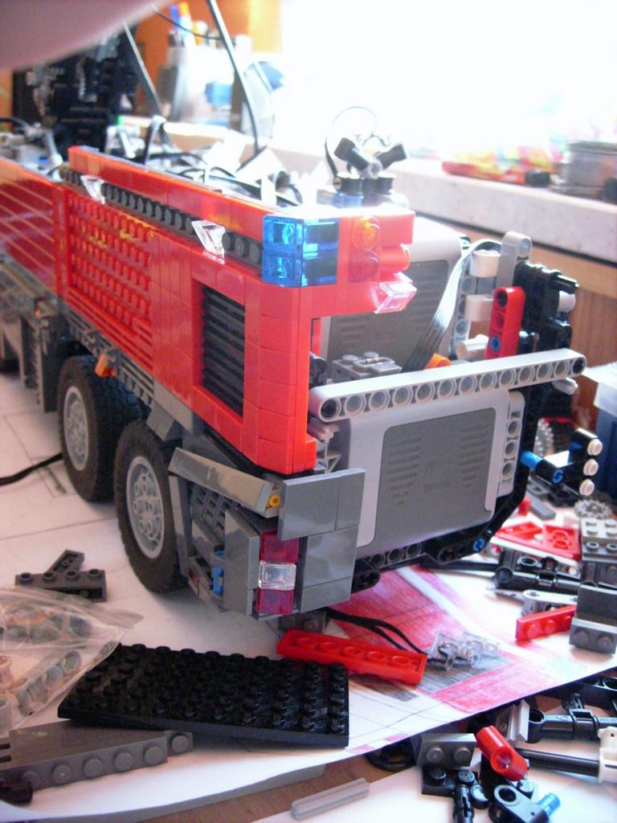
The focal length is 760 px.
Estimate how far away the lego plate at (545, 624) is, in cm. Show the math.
Edge pixels: (515, 632), (574, 615)
True span ≈ 2.2 cm
Span in pixels = √((574 - 515)² + (632 - 615)²) = 61 px
Distance from the camera = focal length · true span / span in pixels = 760 · 2.2 / 61 = 27.4 cm
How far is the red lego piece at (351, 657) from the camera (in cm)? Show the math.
Edge pixels: (278, 641), (424, 671)
True span ≈ 5.0 cm
Span in pixels = √((424 - 278)² + (671 - 641)²) = 149 px
Distance from the camera = focal length · true span / span in pixels = 760 · 5.0 / 149 = 25.5 cm
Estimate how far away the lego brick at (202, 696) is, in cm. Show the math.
Edge pixels: (74, 685), (349, 714)
True span ≈ 8.4 cm
Span in pixels = √((349 - 74)² + (714 - 685)²) = 277 px
Distance from the camera = focal length · true span / span in pixels = 760 · 8.4 / 277 = 23.0 cm
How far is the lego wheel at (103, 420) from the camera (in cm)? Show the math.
Edge pixels: (89, 355), (89, 503)
True span ≈ 6.7 cm
Span in pixels = 503 - 355 = 148 px
Distance from the camera = focal length · true span / span in pixels = 760 · 6.7 / 148 = 34.4 cm
